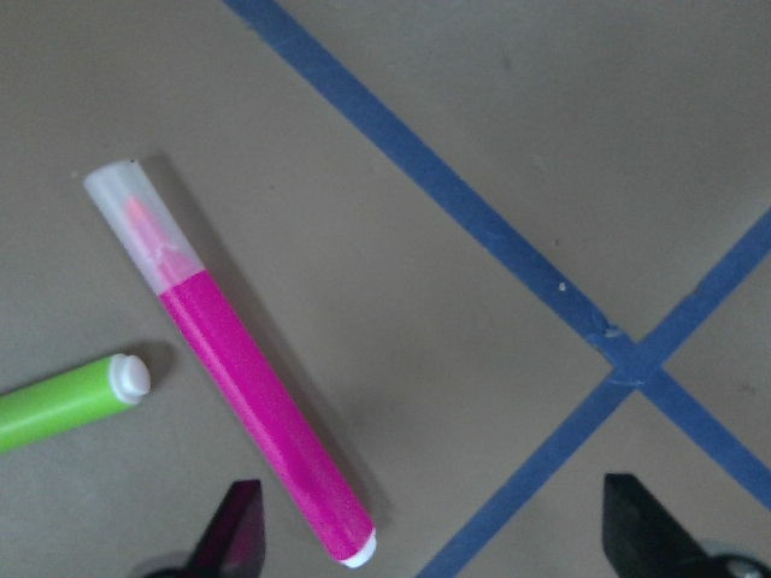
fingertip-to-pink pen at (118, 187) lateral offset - left 8 cm
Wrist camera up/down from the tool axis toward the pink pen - up
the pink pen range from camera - 14 cm
